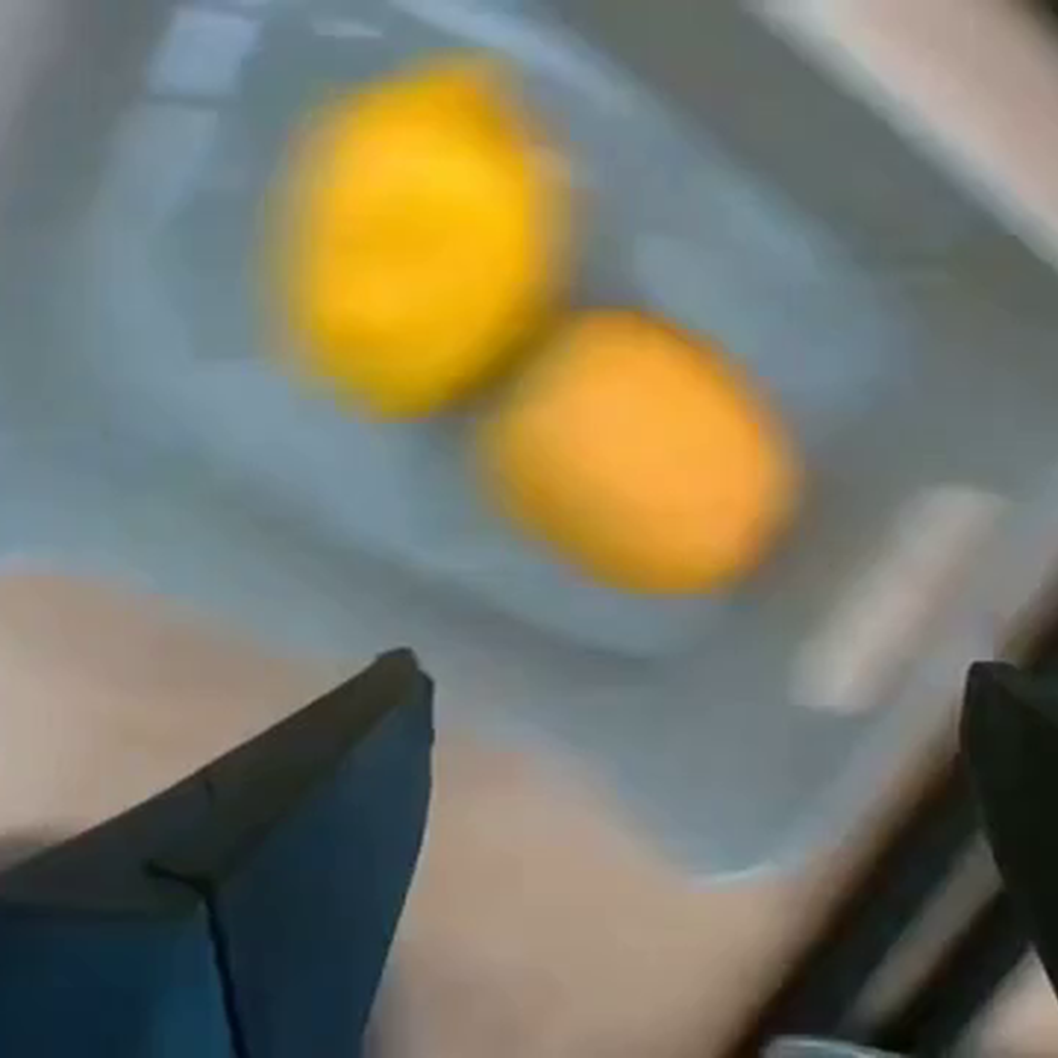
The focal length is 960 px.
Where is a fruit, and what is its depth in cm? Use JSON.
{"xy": [639, 468], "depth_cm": 18.8}
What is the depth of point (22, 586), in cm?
21.8
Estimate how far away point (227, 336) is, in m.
0.207
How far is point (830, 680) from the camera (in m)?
0.273
